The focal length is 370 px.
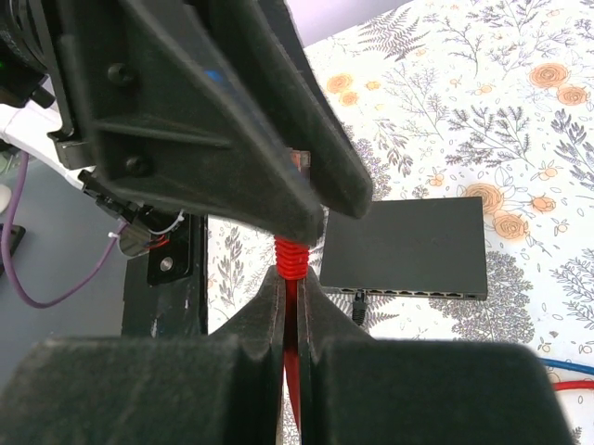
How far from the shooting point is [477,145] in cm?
41.4

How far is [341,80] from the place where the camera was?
21.52 inches

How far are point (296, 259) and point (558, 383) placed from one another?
0.959 ft

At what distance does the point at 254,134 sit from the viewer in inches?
3.96

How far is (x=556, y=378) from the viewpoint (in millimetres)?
292

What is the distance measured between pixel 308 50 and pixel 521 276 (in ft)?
1.564

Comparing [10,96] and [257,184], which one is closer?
[257,184]

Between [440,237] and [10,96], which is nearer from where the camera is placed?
[10,96]

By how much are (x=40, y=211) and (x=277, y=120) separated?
0.740 meters

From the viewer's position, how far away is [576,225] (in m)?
0.338

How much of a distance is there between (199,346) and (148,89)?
10.7cm

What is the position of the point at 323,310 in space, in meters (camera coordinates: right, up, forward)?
(0.007, -0.022, 0.095)

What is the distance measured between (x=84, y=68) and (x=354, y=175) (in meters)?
0.087

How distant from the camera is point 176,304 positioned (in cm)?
46.7

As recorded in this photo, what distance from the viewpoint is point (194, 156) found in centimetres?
11.8

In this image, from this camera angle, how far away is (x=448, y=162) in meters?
0.417

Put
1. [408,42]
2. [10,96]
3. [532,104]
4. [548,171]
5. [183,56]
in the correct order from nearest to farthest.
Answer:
[183,56], [10,96], [548,171], [532,104], [408,42]

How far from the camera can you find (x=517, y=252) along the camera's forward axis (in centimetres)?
34.7

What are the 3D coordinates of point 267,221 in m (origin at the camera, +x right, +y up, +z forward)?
(-0.009, 0.002, 0.108)

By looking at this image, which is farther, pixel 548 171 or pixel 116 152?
pixel 548 171

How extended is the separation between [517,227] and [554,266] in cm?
4.8

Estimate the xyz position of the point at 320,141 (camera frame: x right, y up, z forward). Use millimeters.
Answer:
(7, 26, 112)

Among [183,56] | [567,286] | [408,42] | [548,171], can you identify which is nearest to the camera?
[183,56]
